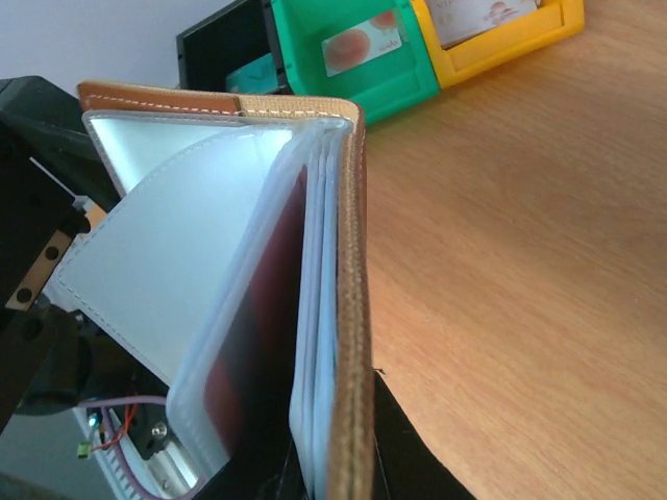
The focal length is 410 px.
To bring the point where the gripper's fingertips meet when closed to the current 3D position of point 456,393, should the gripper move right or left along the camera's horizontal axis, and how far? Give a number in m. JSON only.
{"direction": "right", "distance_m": 0.097}

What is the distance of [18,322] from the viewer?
0.513 ft

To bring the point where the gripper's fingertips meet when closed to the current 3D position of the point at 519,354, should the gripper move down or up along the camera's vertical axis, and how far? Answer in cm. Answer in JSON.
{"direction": "down", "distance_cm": 4.7}

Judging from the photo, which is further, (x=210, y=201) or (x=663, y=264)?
(x=663, y=264)

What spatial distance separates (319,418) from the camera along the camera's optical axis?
63 millimetres

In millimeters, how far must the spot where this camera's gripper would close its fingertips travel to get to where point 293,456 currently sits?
36

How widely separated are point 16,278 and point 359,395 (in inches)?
6.16

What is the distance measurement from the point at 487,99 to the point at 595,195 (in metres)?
0.13

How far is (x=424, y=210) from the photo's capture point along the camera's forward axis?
367mm

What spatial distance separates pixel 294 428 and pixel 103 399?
1.380 ft

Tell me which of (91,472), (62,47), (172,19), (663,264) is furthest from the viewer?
(172,19)

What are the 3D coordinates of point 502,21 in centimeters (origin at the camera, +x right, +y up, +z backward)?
(15.3, 20.1, -36.1)

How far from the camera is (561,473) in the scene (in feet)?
0.90

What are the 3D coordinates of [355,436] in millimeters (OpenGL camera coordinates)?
(4, -28, -61)

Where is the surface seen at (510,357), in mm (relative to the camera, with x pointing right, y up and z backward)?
(135, -84, -307)

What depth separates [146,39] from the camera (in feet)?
1.89

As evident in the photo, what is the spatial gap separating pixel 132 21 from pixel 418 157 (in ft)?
1.47

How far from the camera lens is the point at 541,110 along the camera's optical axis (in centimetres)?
34.9

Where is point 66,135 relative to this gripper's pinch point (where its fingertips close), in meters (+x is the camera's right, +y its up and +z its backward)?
(-0.090, 0.071, -0.042)

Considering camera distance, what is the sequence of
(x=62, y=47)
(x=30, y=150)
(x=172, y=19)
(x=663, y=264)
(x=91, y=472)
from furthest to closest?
(x=172, y=19)
(x=62, y=47)
(x=91, y=472)
(x=663, y=264)
(x=30, y=150)

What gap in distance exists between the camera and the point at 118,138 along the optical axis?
0.438 feet

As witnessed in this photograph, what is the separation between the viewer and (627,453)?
0.27 m

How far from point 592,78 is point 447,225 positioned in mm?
171

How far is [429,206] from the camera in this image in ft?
1.20

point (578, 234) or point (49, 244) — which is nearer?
point (49, 244)

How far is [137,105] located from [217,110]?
0.096ft

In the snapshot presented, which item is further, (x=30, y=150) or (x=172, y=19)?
(x=172, y=19)
